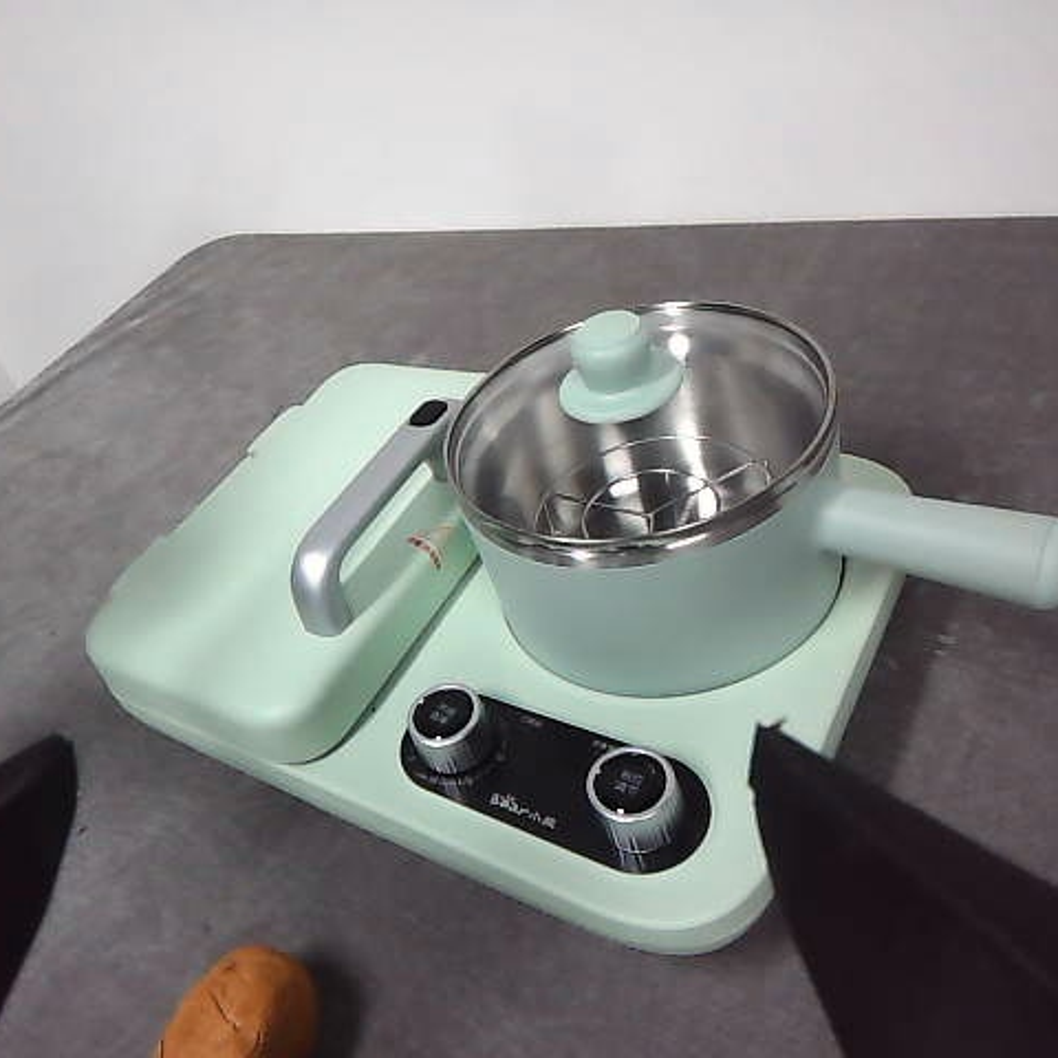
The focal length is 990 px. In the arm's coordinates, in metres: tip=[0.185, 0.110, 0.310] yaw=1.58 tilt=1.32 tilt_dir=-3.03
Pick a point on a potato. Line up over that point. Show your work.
Potato: at (239, 1006)
Where the gripper would land: below the image
Offset right in the image ≈ -0.155 m
Offset up in the image ≈ 0.114 m
Image right, in the arm's axes = (cos(yaw), sin(yaw)) = (cos(1.58), sin(1.58)) = (-0.009, 1.000)
Image up, in the arm's axes = (-sin(yaw), cos(yaw)) = (-1.000, -0.009)
Move = offset right × image right + offset up × image up = -0.155 × (-0.009, 1.000) + 0.114 × (-1.000, -0.009) = (-0.113, -0.156) m
Goal = tip + move = (0.185, 0.110) + (-0.113, -0.156) = (0.072, -0.046) m
Distance to move = √((-0.113)² + (-0.156)²) = 0.193 m
Already lined up (within 0.02 m)? 0.193 ≥ 0.02, so no
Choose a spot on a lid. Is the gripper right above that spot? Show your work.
Lid: at (642, 428)
Where the gripper would land: below the image
Offset right in the image ≈ 0.048 m
Offset up in the image ≈ 0.262 m
Image right, in the arm's axes = (cos(yaw), sin(yaw)) = (cos(1.58), sin(1.58)) = (-0.009, 1.000)
Image up, in the arm's axes = (-sin(yaw), cos(yaw)) = (-1.000, -0.009)
Move = offset right × image right + offset up × image up = 0.048 × (-0.009, 1.000) + 0.262 × (-1.000, -0.009) = (-0.262, 0.046) m
Goal = tip + move = (0.185, 0.110) + (-0.262, 0.046) = (-0.077, 0.156) m
Distance to move = √((-0.262)² + 0.046²) = 0.266 m
Lined up (within 0.02 m)? 0.266 ≥ 0.02, so no
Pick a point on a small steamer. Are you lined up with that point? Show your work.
Small steamer: at (682, 560)
Where the gripper would land: below the image
Offset right in the image ≈ 0.048 m
Offset up in the image ≈ 0.201 m
Image right, in the arm's axes = (cos(yaw), sin(yaw)) = (cos(1.58), sin(1.58)) = (-0.009, 1.000)
Image up, in the arm's axes = (-sin(yaw), cos(yaw)) = (-1.000, -0.009)
Move = offset right × image right + offset up × image up = 0.048 × (-0.009, 1.000) + 0.201 × (-1.000, -0.009) = (-0.201, 0.046) m
Goal = tip + move = (0.185, 0.110) + (-0.201, 0.046) = (-0.016, 0.156) m
Distance to move = √((-0.201)² + 0.046²) = 0.206 m
Lined up (within 0.02 m)? 0.206 ≥ 0.02, so no
